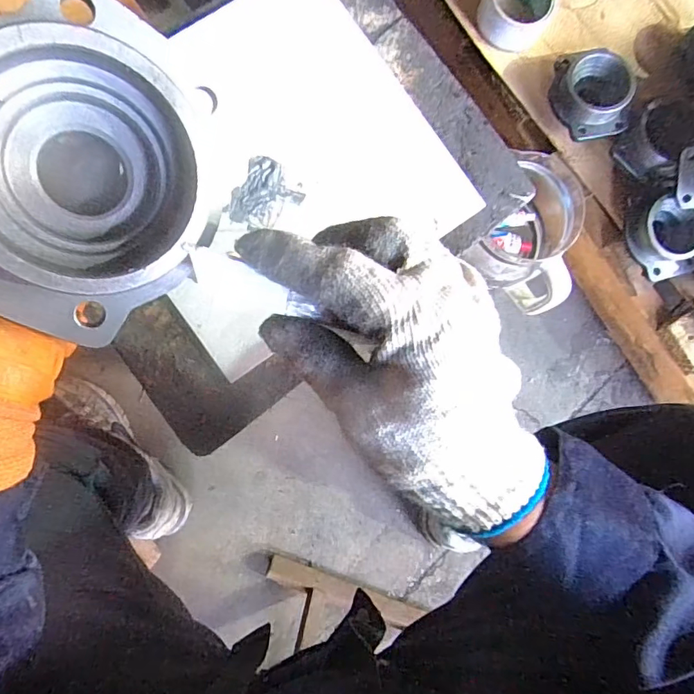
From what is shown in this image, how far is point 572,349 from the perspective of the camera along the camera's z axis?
2.719 ft

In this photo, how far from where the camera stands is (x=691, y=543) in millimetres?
219

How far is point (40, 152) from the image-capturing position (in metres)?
0.187

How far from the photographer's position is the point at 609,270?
74.9 centimetres

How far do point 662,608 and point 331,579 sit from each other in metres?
0.597

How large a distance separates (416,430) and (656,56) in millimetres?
859

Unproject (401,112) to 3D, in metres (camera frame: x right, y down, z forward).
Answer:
(0.055, -0.237, 0.494)

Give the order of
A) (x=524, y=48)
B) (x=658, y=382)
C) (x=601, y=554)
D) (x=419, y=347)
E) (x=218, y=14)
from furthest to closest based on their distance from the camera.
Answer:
1. (x=658, y=382)
2. (x=524, y=48)
3. (x=218, y=14)
4. (x=601, y=554)
5. (x=419, y=347)

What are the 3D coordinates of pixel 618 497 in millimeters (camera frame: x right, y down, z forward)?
(119, 66, 214)

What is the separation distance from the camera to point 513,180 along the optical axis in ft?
1.686

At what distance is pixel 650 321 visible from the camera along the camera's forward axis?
2.473ft

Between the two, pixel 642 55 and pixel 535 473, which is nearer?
pixel 535 473

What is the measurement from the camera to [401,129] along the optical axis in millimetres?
491

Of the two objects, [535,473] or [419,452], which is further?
[535,473]

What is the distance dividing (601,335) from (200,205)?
0.696 metres

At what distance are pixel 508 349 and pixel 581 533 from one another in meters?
0.643

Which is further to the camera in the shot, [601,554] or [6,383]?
[601,554]

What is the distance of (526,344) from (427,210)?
422 mm

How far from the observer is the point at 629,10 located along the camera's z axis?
0.729 m

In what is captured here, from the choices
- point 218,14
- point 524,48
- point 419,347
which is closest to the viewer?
point 419,347

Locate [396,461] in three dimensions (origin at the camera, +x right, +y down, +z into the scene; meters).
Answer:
(0.019, 0.044, 0.188)

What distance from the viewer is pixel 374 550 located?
0.751m

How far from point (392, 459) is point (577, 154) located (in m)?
0.682
